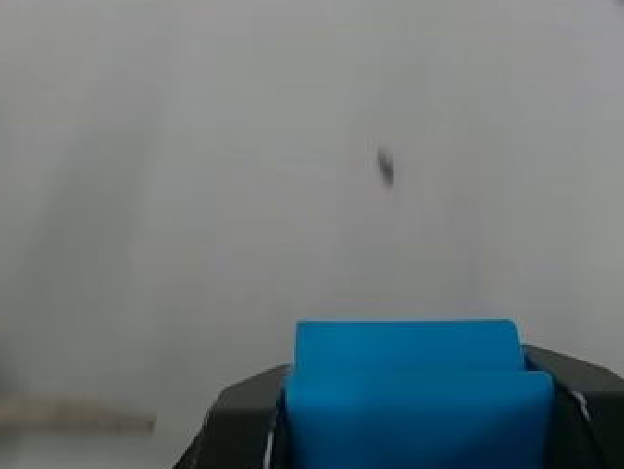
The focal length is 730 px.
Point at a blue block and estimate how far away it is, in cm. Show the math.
Pixel: (419, 419)
Edge pixels: (293, 450), (543, 448)
Size in pixels = √((543 - 293)² + (450 - 448)²) = 250 px
True size ≈ 2.7 cm
Distance = focal length × true size / size in pixels = 730 × 2.7 / 250 = 7.9 cm
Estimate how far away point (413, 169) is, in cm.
15.5
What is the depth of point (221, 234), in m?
0.16
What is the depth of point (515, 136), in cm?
15.5
